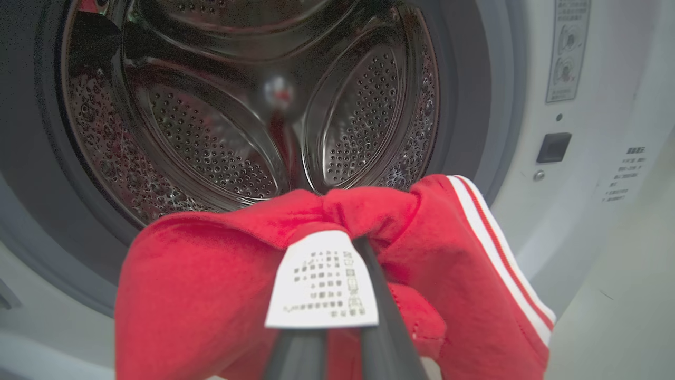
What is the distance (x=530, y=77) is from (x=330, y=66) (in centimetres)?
31.7

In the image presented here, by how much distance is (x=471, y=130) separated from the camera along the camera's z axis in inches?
6.38

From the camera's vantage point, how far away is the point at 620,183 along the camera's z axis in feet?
0.582

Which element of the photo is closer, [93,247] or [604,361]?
[93,247]

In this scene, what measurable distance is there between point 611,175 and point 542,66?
9.9 centimetres

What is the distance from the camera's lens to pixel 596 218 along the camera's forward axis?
19.1 centimetres

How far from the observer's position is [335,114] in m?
0.432

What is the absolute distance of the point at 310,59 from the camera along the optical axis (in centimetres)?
39.7

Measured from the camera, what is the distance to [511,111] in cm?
14.8

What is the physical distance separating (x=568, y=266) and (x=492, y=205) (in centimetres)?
10.8

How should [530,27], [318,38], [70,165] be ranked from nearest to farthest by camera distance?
[530,27] < [70,165] < [318,38]

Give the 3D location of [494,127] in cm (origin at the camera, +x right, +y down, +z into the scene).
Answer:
(9.3, -4.6, 15.1)

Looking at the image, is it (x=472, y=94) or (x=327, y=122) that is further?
(x=327, y=122)

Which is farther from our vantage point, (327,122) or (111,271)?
(327,122)

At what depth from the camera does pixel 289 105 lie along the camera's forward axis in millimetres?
438

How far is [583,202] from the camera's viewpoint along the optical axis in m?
0.182

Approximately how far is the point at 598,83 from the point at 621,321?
701 mm

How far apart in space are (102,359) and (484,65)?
1.096ft

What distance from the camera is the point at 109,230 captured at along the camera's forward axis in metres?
0.182

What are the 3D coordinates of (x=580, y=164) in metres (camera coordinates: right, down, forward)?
(0.170, -0.029, 0.174)

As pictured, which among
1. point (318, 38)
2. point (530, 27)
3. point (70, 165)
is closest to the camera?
point (530, 27)

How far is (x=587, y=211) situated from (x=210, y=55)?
500 millimetres

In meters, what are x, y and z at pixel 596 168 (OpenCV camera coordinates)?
(0.178, -0.025, 0.170)
